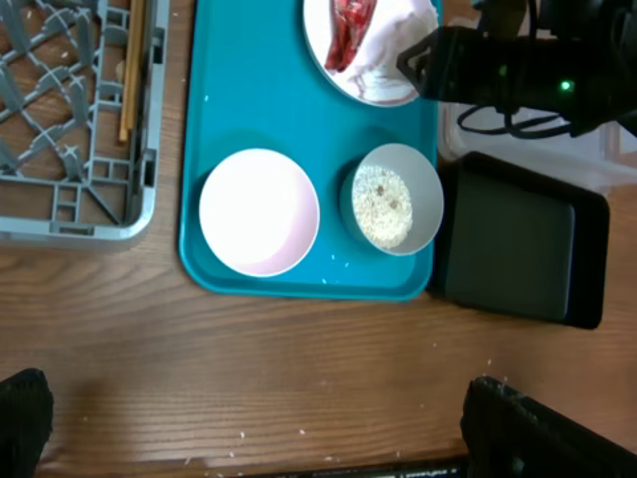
Question: Determine if the end effector, advanced 0.2 metres along its pointing direction, would still be short of the bowl at <259, 203>.
Answer: Yes

